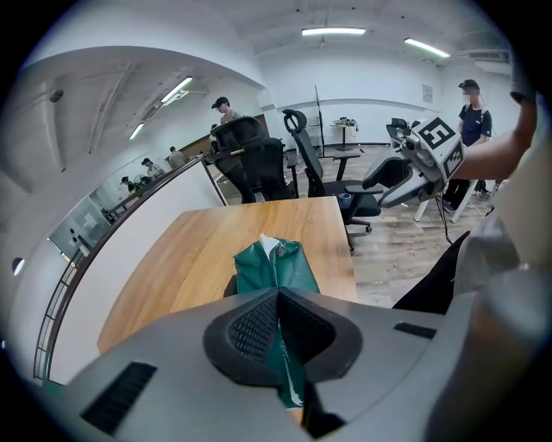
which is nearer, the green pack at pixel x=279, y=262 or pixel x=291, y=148 the green pack at pixel x=279, y=262
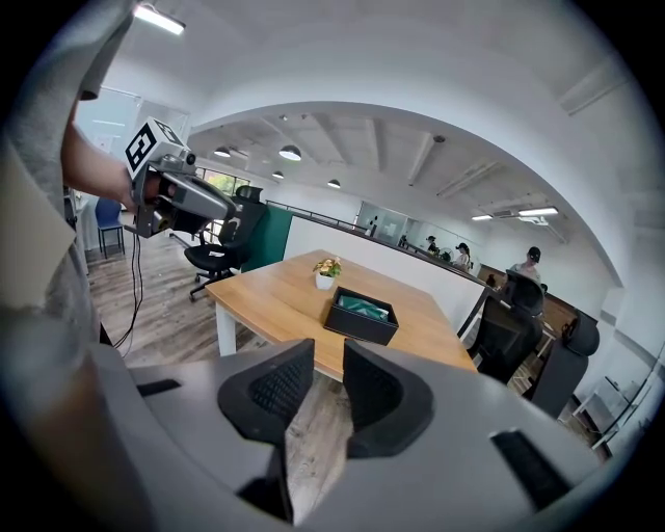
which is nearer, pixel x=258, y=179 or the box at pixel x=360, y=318 the box at pixel x=360, y=318
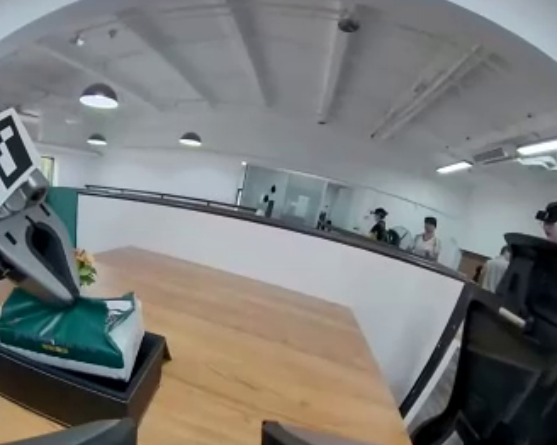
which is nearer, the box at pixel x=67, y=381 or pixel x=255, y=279 the box at pixel x=67, y=381
